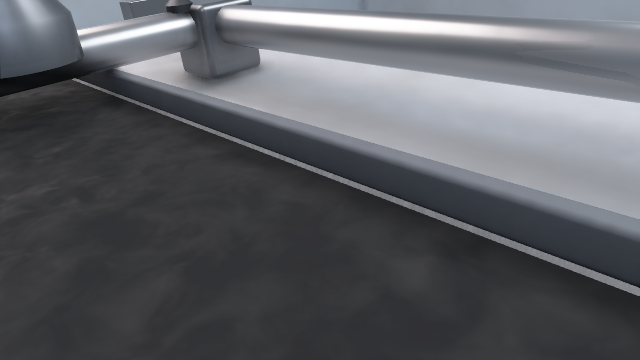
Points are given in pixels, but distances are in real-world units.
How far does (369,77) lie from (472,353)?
1.858 ft

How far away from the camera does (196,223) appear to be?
1.220 ft

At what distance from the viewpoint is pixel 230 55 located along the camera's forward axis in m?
0.821

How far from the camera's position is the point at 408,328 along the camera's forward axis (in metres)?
0.254

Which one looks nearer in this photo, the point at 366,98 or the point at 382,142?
the point at 382,142

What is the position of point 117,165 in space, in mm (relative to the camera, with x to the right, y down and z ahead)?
(-211, -15, 490)

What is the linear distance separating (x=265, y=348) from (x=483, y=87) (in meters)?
0.518

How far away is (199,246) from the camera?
0.343 meters

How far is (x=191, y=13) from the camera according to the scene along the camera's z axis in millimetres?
781

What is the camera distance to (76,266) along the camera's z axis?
335 millimetres

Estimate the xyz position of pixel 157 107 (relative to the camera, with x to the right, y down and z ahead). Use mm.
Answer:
(-223, -99, 644)

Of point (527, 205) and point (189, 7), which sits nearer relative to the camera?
point (527, 205)

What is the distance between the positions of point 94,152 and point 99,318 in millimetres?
296

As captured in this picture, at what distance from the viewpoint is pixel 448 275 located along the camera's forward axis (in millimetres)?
289

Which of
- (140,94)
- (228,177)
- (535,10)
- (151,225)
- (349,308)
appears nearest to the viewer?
(349,308)

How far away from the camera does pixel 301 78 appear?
0.777 meters

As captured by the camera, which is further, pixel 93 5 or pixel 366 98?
pixel 93 5

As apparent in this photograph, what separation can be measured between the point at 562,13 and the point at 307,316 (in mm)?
2842

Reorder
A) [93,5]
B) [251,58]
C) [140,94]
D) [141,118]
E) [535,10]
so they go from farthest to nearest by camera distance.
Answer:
[535,10], [93,5], [251,58], [140,94], [141,118]

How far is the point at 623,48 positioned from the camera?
1.248 feet

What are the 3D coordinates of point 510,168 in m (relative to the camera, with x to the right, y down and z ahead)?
(0.176, -0.011, 0.434)

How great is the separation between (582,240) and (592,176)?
16.1 centimetres

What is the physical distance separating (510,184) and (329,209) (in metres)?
0.135
